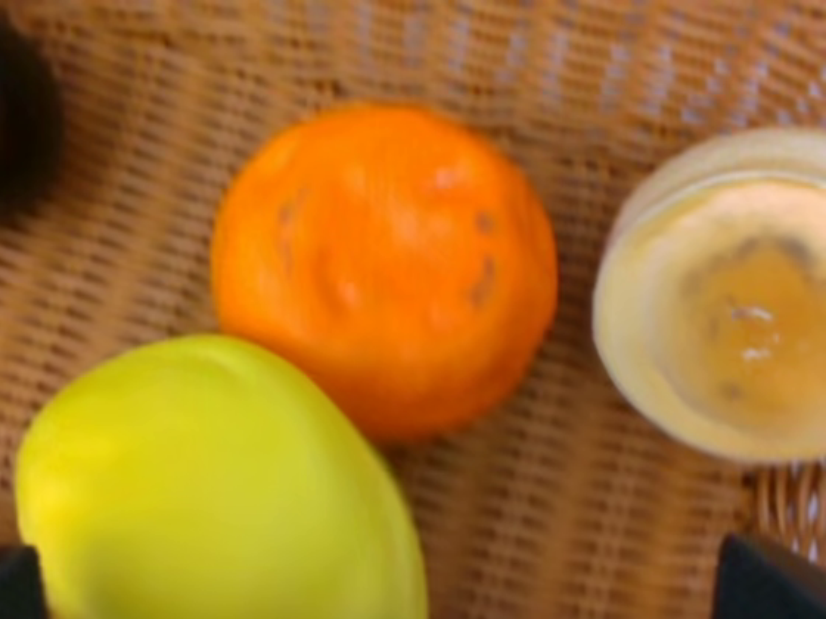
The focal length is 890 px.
[request] Which one is less far from the gripper tips: the orange @ x=387, y=266 or the tan basket @ x=531, y=547?
[reply] the orange
